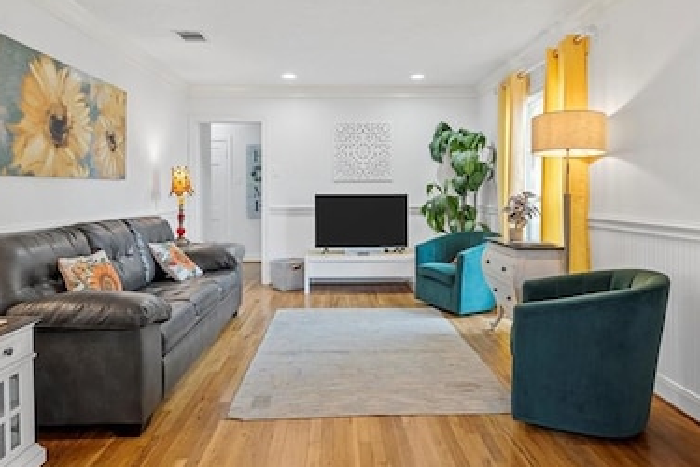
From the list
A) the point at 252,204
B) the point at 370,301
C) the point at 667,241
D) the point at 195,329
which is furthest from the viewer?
the point at 252,204

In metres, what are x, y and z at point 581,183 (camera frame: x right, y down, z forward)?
(1.63, -0.36, 4.17)

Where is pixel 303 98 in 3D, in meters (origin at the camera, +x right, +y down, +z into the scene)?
(-0.60, -1.75, 7.49)

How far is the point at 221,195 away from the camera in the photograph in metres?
9.56

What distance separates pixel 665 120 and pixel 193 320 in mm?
3067

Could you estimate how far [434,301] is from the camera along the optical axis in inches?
237

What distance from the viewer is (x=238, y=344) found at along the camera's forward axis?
471 centimetres

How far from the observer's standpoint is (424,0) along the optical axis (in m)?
4.01

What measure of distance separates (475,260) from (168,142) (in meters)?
3.62

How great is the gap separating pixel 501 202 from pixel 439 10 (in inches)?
106

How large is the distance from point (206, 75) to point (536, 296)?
186 inches

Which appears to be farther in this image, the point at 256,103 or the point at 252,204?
the point at 252,204

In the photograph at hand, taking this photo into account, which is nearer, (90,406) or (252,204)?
(90,406)

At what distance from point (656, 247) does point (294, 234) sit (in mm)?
4957

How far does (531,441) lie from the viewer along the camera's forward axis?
2922 millimetres

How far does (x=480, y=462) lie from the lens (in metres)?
2.71

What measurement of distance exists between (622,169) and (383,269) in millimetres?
3595

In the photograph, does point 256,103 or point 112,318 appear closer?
point 112,318

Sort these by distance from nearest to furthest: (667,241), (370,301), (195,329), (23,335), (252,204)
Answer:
(23,335)
(667,241)
(195,329)
(370,301)
(252,204)

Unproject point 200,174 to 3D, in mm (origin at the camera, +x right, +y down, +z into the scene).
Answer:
(-1959, -786, 7748)

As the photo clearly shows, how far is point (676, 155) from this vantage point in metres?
3.16

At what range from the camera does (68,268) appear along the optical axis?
3.50 meters

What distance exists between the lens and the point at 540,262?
424cm
